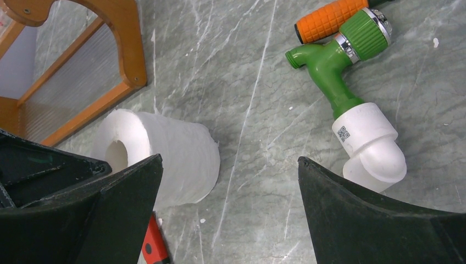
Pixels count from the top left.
(1) Suppose a fan blew on the green tap fitting from the side that faces the centre of the picture. Which way would it get pushed, left or right?
Solution: right
(2) Which side of the orange handle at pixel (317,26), right or left from the camera's view, can a gripper come in from sideways with no risk of bumping the plain white paper towel roll?
Solution: right
(3) Calling sorted(objects, key=lambda o: o.y) on pixel coordinates with y pointing down, which is first, the orange handle or the plain white paper towel roll?
Solution: the orange handle
(4) In the camera image, does the green tap fitting fail to be on the gripper's right?
Solution: no
(5) Would the orange handle sit on the right once the photo is rotated through 180 degrees?
Solution: no
(6) If the image gets a direction arrow showing which way the plain white paper towel roll must move to reach the gripper, does it point left or right?
Solution: right
